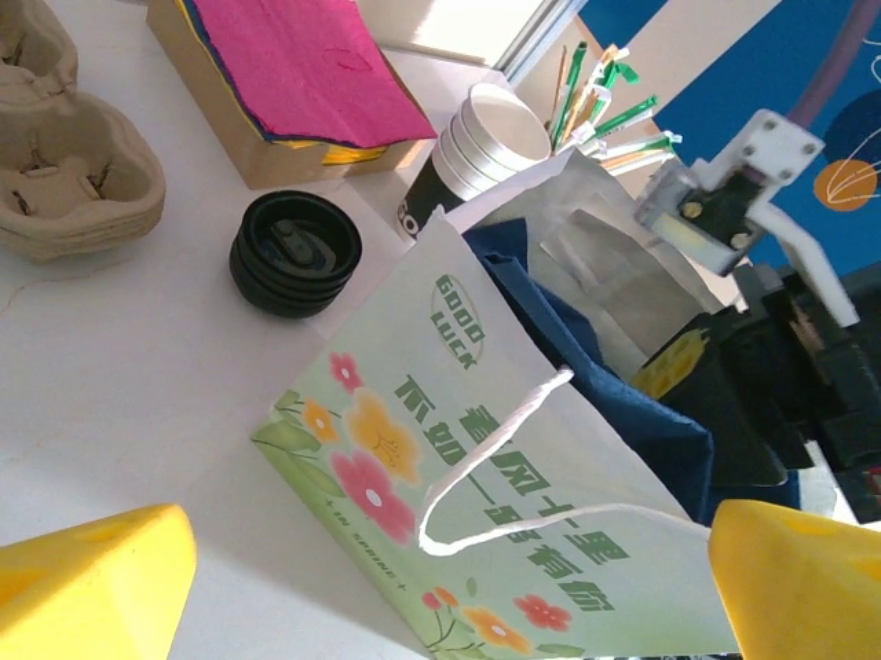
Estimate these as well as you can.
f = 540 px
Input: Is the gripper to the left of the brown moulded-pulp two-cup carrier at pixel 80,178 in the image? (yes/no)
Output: No.
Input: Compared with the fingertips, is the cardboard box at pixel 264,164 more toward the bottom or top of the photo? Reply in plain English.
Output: The cardboard box at pixel 264,164 is closer to the top edge than the fingertips.
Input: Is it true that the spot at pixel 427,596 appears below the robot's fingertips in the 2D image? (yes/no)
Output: Yes.
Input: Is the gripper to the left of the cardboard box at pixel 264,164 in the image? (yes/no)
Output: No.
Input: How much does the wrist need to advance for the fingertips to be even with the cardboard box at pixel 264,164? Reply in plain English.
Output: The remaining forward travel before the fingers are even with the cardboard box at pixel 264,164 is 40.1 centimeters.
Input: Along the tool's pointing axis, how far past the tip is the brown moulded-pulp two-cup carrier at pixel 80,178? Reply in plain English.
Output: The approach-axis offset between the TCP and the brown moulded-pulp two-cup carrier at pixel 80,178 is 30.1 centimeters.
